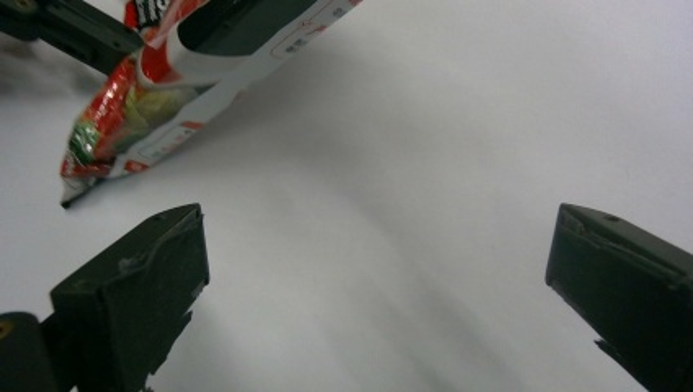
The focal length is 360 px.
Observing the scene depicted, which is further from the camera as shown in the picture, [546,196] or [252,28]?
[546,196]

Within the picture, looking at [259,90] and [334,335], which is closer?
[334,335]

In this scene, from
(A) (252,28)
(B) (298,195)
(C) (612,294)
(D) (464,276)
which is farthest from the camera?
(B) (298,195)

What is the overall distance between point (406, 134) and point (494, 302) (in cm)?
8.9

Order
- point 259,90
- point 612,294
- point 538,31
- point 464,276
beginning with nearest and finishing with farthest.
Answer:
point 612,294
point 464,276
point 259,90
point 538,31

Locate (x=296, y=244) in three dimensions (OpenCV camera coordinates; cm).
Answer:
(-2.1, 2.1, 15.1)

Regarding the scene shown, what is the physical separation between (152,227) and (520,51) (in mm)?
222

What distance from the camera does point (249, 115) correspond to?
0.190m

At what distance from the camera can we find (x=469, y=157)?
6.80 inches

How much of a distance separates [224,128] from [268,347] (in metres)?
0.112

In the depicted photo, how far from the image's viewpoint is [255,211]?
0.160 m

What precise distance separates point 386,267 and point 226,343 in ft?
0.222

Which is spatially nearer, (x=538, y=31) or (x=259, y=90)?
(x=259, y=90)

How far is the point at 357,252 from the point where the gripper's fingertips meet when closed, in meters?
0.040

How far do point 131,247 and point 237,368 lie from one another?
0.259 feet

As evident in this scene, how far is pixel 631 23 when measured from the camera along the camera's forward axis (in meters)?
0.226

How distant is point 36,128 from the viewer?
7.34 inches

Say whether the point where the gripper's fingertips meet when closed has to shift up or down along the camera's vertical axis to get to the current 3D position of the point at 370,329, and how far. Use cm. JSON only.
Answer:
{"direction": "down", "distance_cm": 4.4}

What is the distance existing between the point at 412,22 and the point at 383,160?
11.6 cm

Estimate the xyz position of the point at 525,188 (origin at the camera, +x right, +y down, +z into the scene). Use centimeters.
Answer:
(8.3, -0.3, 16.3)

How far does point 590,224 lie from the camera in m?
0.077

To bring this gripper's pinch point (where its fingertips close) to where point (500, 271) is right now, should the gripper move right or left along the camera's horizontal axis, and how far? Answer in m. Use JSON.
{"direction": "right", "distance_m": 0.054}

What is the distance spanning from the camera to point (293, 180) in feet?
0.551

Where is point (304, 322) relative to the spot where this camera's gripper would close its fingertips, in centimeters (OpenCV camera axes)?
(-2.4, 4.2, 2.2)

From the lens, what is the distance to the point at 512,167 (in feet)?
0.555

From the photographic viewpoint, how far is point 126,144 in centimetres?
15.1

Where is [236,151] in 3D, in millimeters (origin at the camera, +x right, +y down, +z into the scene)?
(-55, -22, 178)
